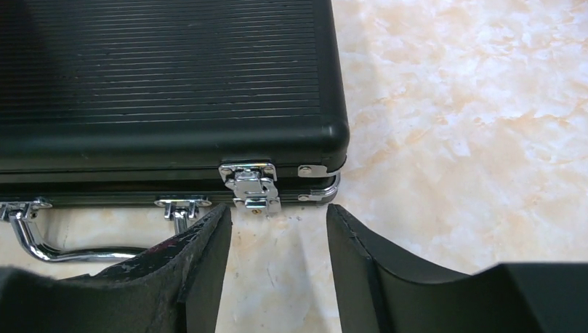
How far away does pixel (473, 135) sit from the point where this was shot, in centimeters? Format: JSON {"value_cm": 24}
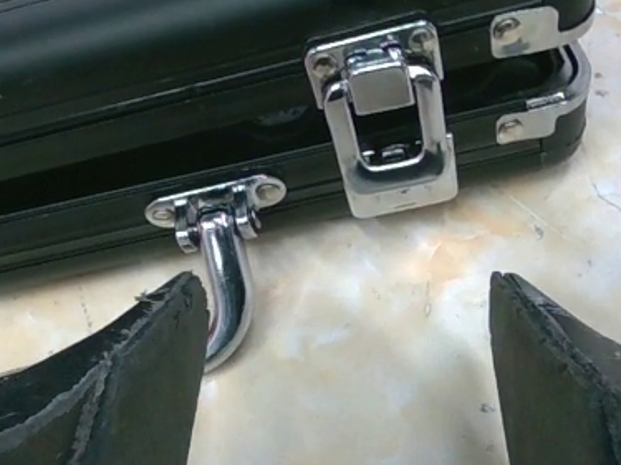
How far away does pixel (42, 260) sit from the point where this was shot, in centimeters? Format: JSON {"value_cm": 20}
